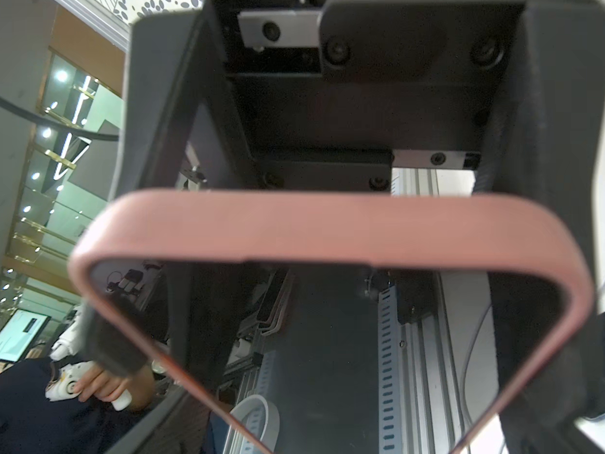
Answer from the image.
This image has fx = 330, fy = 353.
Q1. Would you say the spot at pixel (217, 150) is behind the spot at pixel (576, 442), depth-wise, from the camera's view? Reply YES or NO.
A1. YES.

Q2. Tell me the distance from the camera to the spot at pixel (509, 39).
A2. Roughly 76 mm.

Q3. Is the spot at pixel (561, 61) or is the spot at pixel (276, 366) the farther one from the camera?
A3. The spot at pixel (276, 366).

